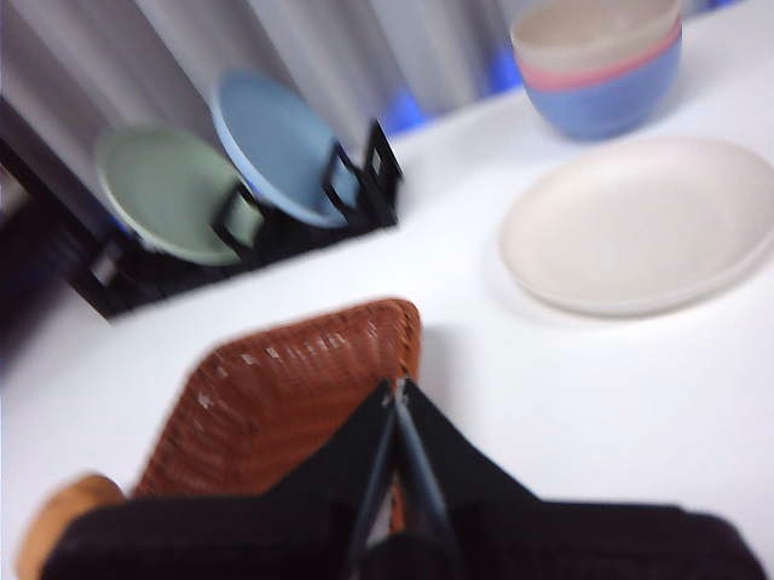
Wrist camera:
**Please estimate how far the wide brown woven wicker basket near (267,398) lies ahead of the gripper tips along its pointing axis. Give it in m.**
0.288 meters

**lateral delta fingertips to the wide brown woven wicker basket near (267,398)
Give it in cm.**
left 10.8 centimeters

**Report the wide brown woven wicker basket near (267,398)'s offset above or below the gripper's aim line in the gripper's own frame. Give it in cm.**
down 17.9 centimeters

